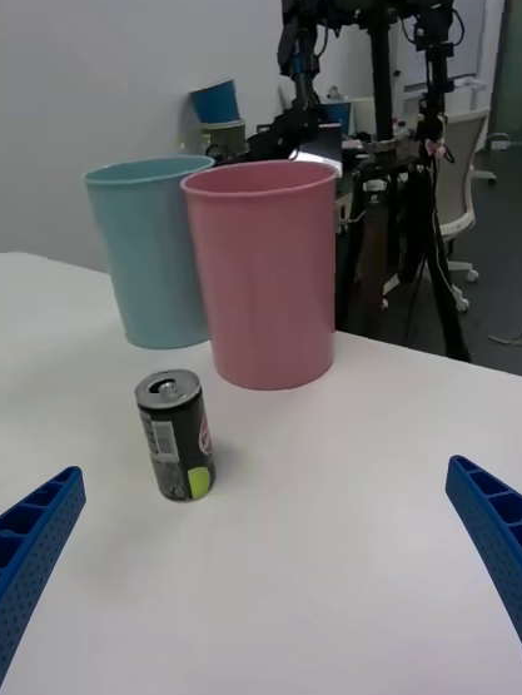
Say how much deeper the surface at 463,281 sits than the can at pixel 175,436.
=> approximately 235.8 centimeters
Say how much deeper the surface at 132,237 sits than the surface at 105,655.
=> approximately 26.1 centimeters
Say how much deeper the surface at 493,303 sits than the surface at 30,1.
=> approximately 99.4 centimeters
